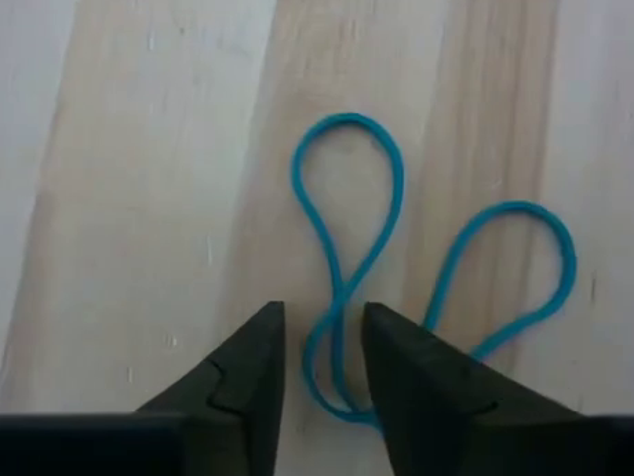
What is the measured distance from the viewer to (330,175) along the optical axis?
0.103 metres

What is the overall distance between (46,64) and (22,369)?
6.7cm

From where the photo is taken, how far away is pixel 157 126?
0.097m

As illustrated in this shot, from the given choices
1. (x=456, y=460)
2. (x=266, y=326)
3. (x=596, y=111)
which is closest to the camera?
(x=456, y=460)

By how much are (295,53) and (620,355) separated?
0.358 ft

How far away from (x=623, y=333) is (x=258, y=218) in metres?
0.096

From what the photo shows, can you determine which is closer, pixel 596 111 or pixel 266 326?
pixel 266 326

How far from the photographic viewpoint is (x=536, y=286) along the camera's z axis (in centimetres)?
11.2

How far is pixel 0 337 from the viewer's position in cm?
9.2

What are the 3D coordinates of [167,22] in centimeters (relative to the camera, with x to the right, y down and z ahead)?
(-3.3, -4.8, 9.7)

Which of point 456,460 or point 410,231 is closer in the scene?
point 456,460

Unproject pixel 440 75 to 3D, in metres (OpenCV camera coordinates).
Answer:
(0.029, -0.038, 0.107)

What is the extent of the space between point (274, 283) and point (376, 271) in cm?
2.4

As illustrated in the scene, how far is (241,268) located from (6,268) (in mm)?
51

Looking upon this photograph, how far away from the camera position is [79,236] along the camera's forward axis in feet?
0.310

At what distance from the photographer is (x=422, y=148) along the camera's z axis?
10.7cm

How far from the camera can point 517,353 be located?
4.41 inches

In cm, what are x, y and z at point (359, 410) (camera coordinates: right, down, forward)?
(1.0, 4.1, 10.6)

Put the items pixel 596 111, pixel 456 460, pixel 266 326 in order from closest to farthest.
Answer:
pixel 456 460, pixel 266 326, pixel 596 111

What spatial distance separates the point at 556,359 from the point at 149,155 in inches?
4.29

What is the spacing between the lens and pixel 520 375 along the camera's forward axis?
112 millimetres

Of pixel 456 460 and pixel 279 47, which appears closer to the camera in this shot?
pixel 456 460

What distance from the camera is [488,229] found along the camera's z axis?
110 millimetres
